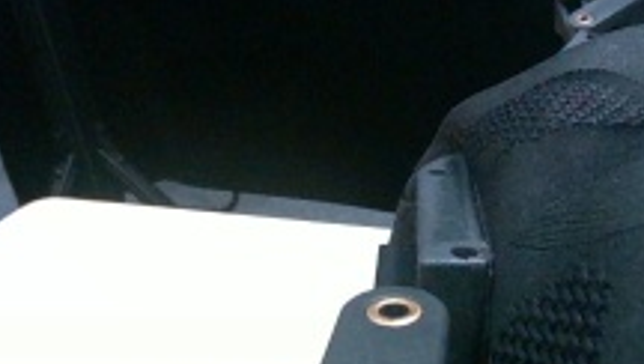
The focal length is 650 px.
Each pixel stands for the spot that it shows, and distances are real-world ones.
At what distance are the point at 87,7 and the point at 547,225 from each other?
4.793ft

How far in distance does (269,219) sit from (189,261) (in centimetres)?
8.5

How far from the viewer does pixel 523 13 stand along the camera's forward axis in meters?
1.090

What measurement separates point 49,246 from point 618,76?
1.960 feet

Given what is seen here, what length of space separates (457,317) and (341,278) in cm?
43.6

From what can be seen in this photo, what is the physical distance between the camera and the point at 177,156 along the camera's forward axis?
5.052ft

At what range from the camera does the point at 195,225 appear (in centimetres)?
61.6

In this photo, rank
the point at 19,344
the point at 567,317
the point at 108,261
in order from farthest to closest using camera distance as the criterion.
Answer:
the point at 108,261 → the point at 19,344 → the point at 567,317

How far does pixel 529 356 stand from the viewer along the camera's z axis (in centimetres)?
7.0

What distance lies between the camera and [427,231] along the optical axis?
0.282 ft

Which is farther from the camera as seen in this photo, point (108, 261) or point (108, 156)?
point (108, 156)

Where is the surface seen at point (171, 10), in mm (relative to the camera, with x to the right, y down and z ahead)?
(-294, -343, 1346)

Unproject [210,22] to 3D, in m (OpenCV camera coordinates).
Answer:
(-0.215, -0.316, 1.326)

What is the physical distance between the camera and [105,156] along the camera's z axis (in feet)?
4.948

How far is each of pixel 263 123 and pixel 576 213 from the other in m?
1.357

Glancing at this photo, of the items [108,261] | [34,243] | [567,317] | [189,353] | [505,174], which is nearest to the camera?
[567,317]

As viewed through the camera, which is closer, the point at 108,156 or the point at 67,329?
the point at 67,329

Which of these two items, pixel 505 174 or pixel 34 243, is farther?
pixel 34 243

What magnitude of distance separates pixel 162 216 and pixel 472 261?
58.4cm

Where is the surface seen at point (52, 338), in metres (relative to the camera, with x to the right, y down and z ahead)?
(-0.190, 0.112, 0.491)

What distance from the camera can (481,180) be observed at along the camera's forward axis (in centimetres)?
9.4

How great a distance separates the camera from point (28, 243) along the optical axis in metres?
0.620

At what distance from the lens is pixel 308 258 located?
544mm
